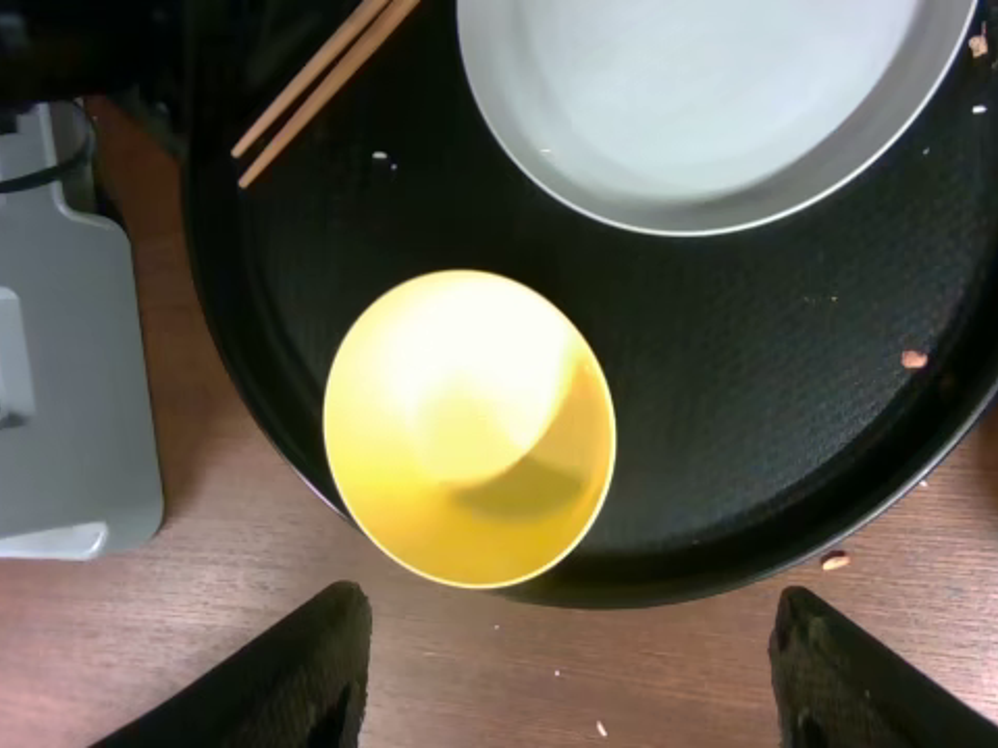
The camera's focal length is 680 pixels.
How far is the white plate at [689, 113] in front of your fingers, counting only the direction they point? 21.4 cm.
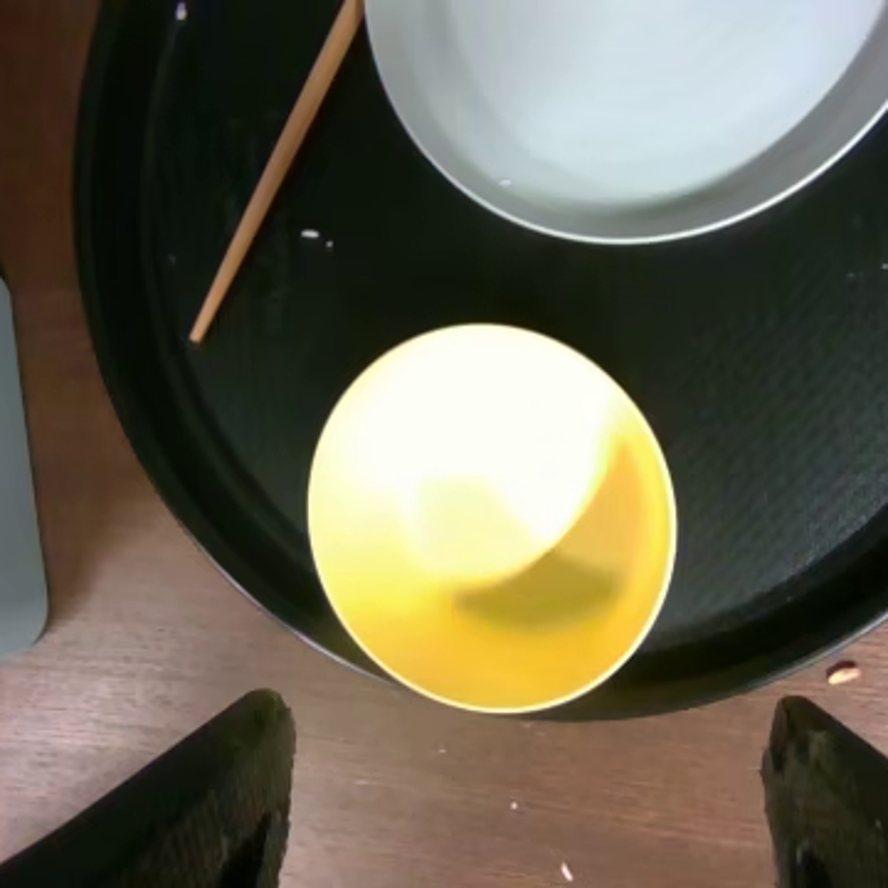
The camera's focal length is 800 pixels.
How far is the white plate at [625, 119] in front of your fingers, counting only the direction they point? 22.1 cm.
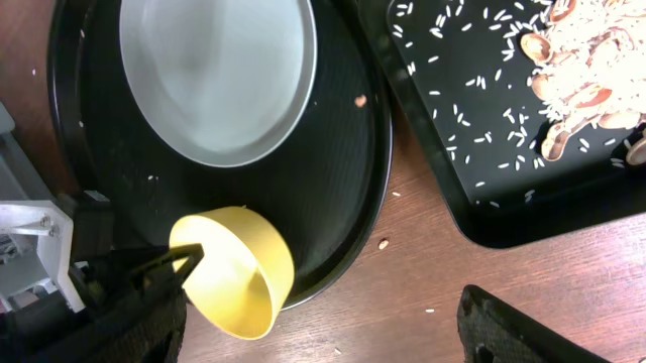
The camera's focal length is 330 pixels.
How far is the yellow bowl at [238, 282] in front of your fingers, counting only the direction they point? 19.1 cm.
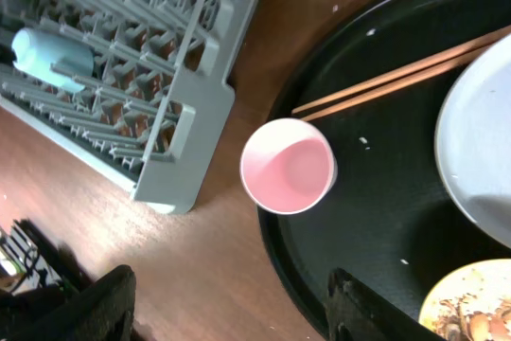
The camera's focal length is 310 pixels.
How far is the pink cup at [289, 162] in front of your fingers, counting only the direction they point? 19.0 cm.
